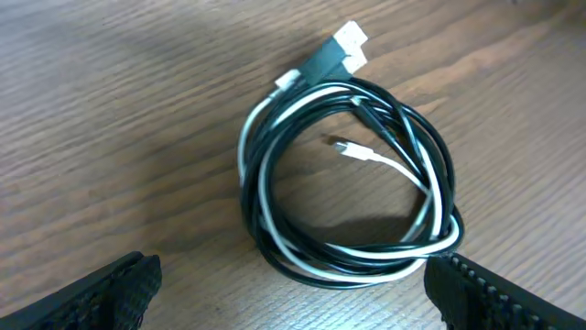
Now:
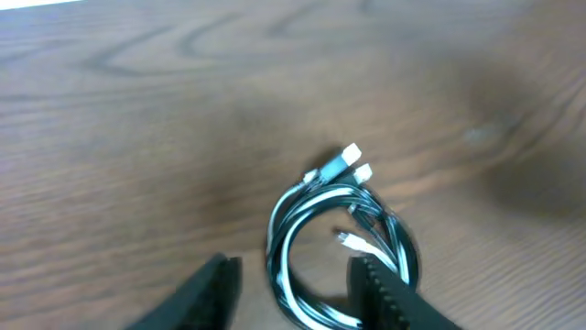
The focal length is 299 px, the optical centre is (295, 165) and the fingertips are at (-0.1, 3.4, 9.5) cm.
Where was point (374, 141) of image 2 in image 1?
[382, 21]
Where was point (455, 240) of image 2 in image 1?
[507, 140]
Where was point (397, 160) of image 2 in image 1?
[418, 43]
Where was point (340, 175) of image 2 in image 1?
[332, 70]
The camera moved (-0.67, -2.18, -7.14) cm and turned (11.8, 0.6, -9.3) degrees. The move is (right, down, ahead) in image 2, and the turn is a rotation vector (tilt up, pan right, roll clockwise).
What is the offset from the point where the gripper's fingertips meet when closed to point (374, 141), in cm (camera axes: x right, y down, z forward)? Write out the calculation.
Match in image 1: (382, 21)
Lens distortion: small
With the camera's turn undone = (382, 21) rotated by (-11.8, -0.6, 9.3) degrees = (389, 105)
Parallax in y = 105 − 141 = -36 px
Pixels from centre = 105 − 165 = -60 px
Depth = (focal length × move down − pixels from centre × move ahead) ÷ parallax = (299 × (-2.18) − (-60) × (-7.14)) ÷ (-36) = (-651.82 − 428.4) ÷ (-36) = -1080.22 ÷ (-36) = 30.0 cm
Right of the camera = (x − centre x) × depth ÷ focal length = (374 − 295) × 30.0 ÷ 299 = 7.9 cm
Down from the camera = (y − centre y) × depth ÷ focal length = (141 − 165) × 30.0 ÷ 299 = -2.4 cm
From the fingertips = (right, down, depth) − fingertips = (7.9, -2.4, 30.0) − (-0.1, 3.4, 9.5) = (8.0, -5.8, 20.5) cm
Would closing now pinch that exact spot? no
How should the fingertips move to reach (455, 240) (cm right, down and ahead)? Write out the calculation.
Match in image 1: (507, 140)
Lens distortion: small
With the camera's turn undone = (507, 140) rotated by (-11.8, -0.6, 9.3) degrees = (502, 236)
Parallax in x = 502 − 455 = 47 px
Pixels from centre = 502 − 295 = 207 px
Depth = (focal length × move right − pixels from centre × move ahead) ÷ parallax = (299 × (-0.67) − 207 × (-7.14)) ÷ 47 = (-200.33 − (-1477.98)) ÷ 47 = 1277.65 ÷ 47 = 27.2 cm
Right of the camera ≈ 14.7 cm
Down from the camera ≈ 6.9 cm
From the fingertips = (right, down, depth) − fingertips = (14.7, 6.9, 27.2) − (-0.1, 3.4, 9.5) = (14.8, 3.5, 17.7) cm
Would closing now pinch that exact spot? no
